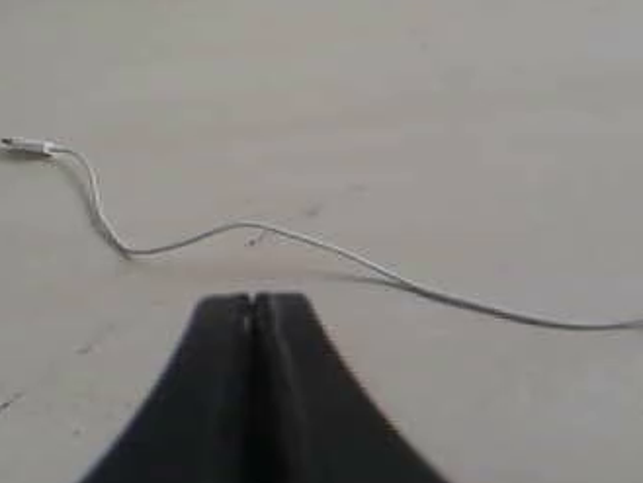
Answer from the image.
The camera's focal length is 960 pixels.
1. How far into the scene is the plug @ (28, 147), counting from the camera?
around 45.2 centimeters
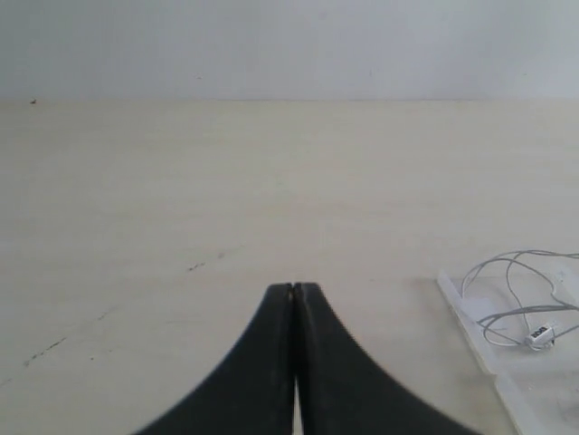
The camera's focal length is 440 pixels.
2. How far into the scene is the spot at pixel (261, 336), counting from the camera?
around 8.8 centimeters
